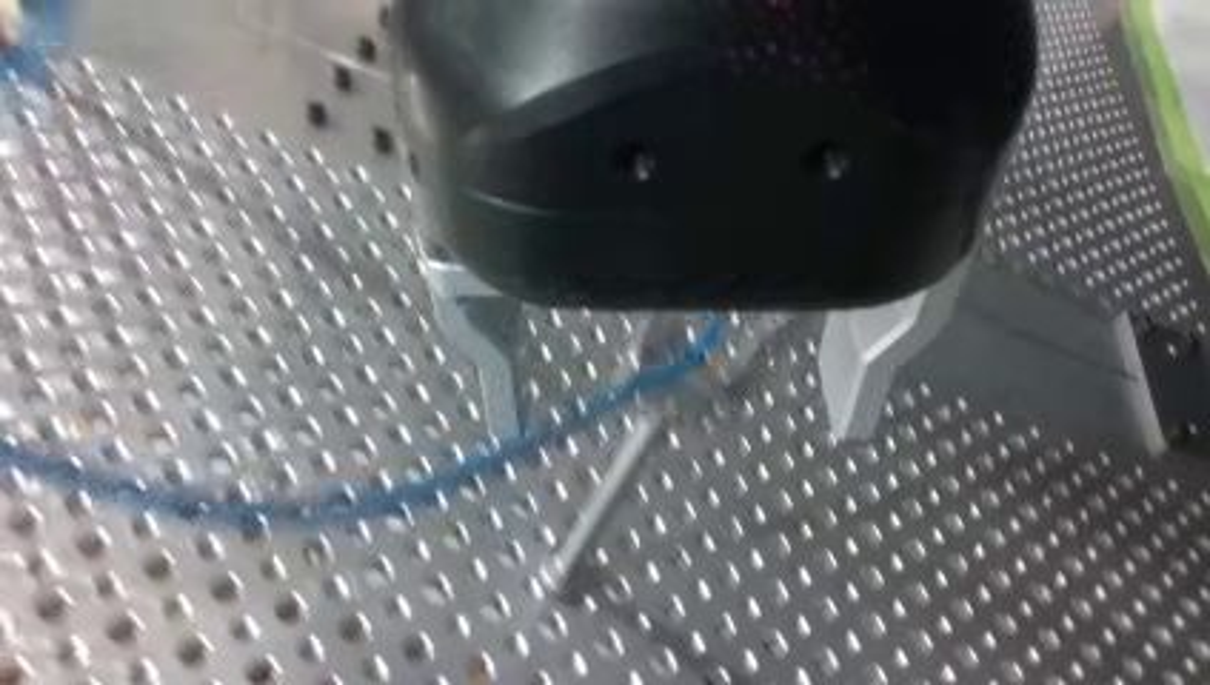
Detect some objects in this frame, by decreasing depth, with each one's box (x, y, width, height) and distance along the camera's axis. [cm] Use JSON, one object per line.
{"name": "gray metal plate", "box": [0, 0, 1210, 685], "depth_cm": 31.9}
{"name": "blue cable", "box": [0, 323, 722, 205], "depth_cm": 28.7}

